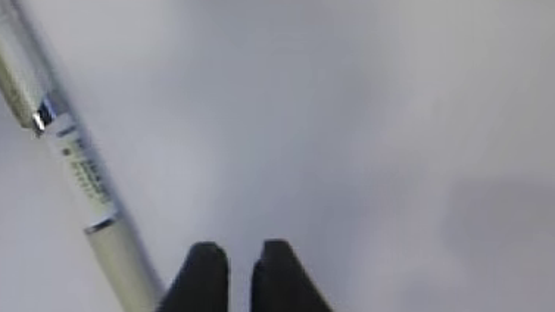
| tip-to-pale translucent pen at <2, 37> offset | left by 68 millimeters; up by 4 millimeters; forward by 110 millimeters |
